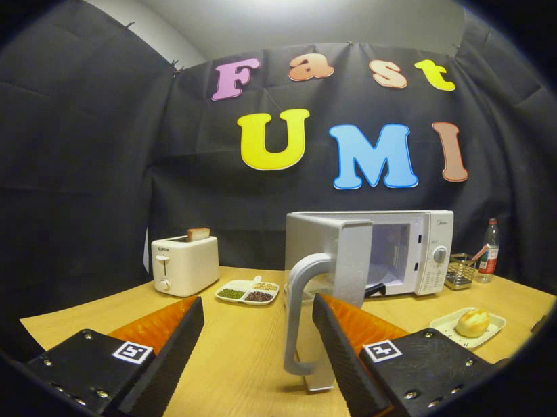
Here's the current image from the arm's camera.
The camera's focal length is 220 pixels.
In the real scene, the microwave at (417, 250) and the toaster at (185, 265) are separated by 545 millimetres, point to point.
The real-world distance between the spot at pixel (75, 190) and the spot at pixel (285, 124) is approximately 894 millimetres.
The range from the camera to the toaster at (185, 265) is 492 millimetres.
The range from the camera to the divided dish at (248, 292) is 535 millimetres.
